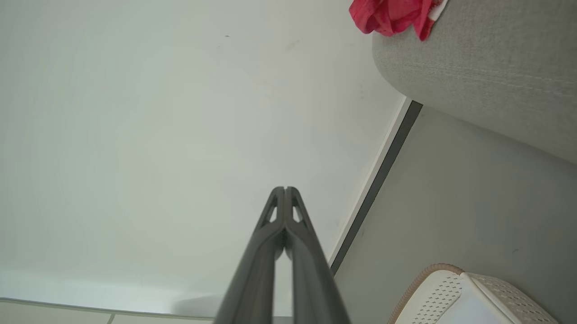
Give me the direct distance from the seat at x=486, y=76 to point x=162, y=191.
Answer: 81.6 centimetres or so.
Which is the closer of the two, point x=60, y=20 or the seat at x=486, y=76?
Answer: Closer: the seat at x=486, y=76
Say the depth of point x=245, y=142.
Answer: It's about 66.9 centimetres away.
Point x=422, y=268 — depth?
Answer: Its depth is about 57.2 centimetres.
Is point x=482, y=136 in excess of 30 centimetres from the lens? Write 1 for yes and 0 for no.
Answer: 1
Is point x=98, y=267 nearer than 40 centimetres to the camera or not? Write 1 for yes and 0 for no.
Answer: 0
